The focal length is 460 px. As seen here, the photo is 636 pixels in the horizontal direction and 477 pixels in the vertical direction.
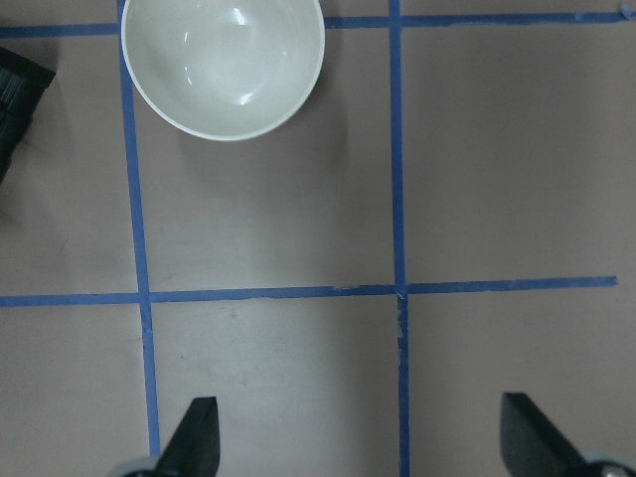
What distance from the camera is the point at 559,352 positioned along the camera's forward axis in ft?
1.48

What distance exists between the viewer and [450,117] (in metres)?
0.43

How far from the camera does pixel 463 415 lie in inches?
17.91

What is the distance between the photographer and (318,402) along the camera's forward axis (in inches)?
17.73

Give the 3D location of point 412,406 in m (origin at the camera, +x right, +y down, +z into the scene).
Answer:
(0.091, 0.164, 0.453)

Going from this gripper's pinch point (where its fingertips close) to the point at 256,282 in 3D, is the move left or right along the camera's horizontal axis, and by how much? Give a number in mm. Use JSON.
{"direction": "left", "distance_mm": 73}

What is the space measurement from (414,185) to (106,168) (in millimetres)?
285

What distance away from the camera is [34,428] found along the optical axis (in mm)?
446

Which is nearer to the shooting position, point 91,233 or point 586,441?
point 91,233

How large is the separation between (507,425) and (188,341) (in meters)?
0.35

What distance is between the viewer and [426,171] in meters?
0.43

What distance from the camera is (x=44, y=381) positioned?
1.448 ft

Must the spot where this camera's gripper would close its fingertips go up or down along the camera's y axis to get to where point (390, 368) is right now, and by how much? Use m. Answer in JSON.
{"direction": "down", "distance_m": 0.067}

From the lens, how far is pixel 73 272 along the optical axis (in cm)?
43.2

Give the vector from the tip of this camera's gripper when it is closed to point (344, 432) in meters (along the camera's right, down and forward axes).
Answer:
(0.011, 0.132, 0.294)

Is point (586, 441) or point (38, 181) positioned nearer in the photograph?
point (38, 181)

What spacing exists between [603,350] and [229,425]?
1.229ft

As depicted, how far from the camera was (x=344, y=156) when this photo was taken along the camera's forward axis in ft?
1.40

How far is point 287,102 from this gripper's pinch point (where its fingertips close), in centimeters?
28.5

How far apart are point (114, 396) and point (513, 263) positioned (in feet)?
1.32

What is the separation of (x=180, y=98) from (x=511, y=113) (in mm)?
299

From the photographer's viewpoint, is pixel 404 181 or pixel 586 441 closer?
pixel 404 181

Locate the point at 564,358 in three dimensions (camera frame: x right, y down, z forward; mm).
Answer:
(239, 116, 451)

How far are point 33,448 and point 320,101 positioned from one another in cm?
43.4

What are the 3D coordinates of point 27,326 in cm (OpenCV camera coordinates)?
(-27.8, 8.2, 43.6)
